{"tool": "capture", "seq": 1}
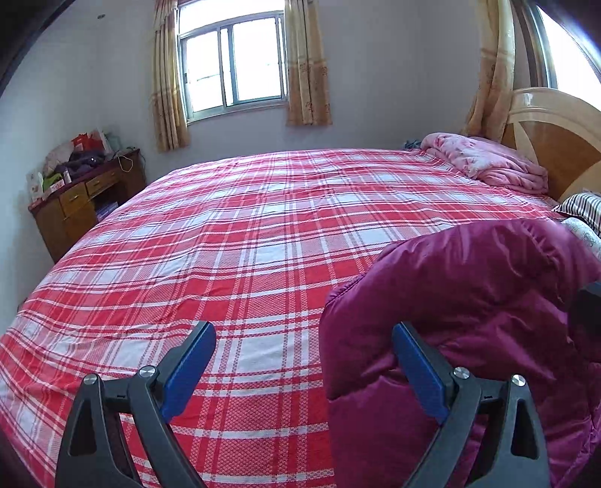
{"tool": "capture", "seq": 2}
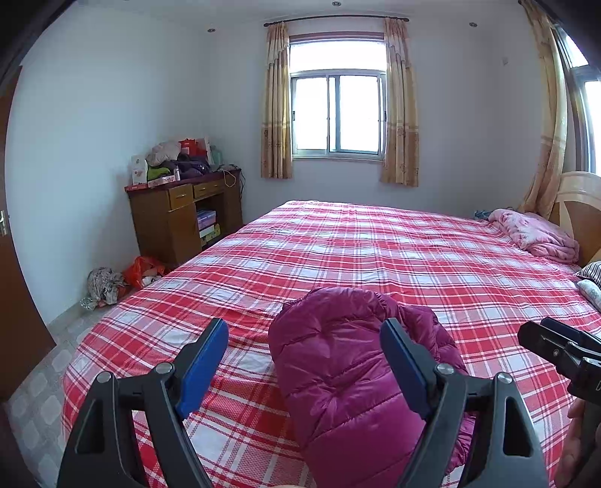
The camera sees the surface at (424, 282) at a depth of 0.546 meters.
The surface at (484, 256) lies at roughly 0.701 meters from the camera.
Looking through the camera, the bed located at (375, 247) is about 0.761 meters away.
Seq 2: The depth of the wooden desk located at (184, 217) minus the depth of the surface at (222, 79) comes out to -0.265 meters.
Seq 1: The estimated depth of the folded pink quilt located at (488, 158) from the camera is 0.605 meters.
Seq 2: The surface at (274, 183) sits 2.274 meters from the camera.
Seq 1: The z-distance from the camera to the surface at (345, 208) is 0.456 meters.
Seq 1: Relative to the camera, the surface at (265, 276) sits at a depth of 0.301 meters.
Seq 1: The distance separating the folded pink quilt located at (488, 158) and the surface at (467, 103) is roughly 1.664 meters.
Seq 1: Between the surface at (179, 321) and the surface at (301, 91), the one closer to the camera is the surface at (179, 321).
